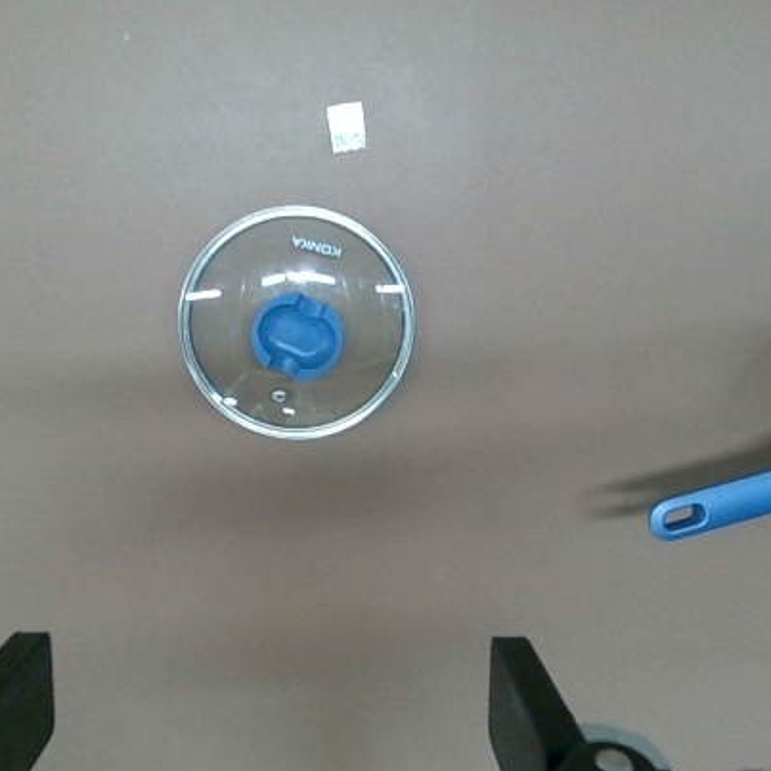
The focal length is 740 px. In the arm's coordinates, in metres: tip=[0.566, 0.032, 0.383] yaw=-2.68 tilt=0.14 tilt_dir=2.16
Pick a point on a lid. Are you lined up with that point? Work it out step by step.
Lid: pixel (297, 303)
Going straight down, the gripper lands at: (296, 347)
Error right in the image ≈ 0.002 m
Error up in the image ≈ 0.028 m
Image right, in the arm's axes = (cos(yaw), sin(yaw)) = (cos(-2.68), sin(-2.68)) = (-0.895, -0.445)
Image up, in the arm's axes = (-sin(yaw), cos(yaw)) = (0.445, -0.895)
Move = error right × image right + error up × image up = 0.002 × (-0.895, -0.445) + 0.028 × (0.445, -0.895) = (0.011, -0.026) m
Goal = tip + move = (0.566, 0.032) + (0.011, -0.026) = (0.577, 0.006) m
Distance to move = √(0.011² + (-0.026)²) = 0.028 m
Lined up (within 0.02 m)? 0.028 ≥ 0.02, so no
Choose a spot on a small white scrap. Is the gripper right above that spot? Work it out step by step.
Small white scrap: pixel (347, 127)
Going straight down, the gripper lands at: (296, 347)
Error right in the image ≈ 0.039 m
Error up in the image ≈ 0.146 m
Image right, in the arm's axes = (cos(yaw), sin(yaw)) = (cos(-2.68), sin(-2.68)) = (-0.895, -0.445)
Image up, in the arm's axes = (-sin(yaw), cos(yaw)) = (0.445, -0.895)
Move = error right × image right + error up × image up = 0.039 × (-0.895, -0.445) + 0.146 × (0.445, -0.895) = (0.030, -0.148) m
Goal = tip + move = (0.566, 0.032) + (0.030, -0.148) = (0.596, -0.116) m
Distance to move = √(0.030² + (-0.148)²) = 0.151 m
Lined up (within 0.02 m)? 0.151 ≥ 0.02, so no
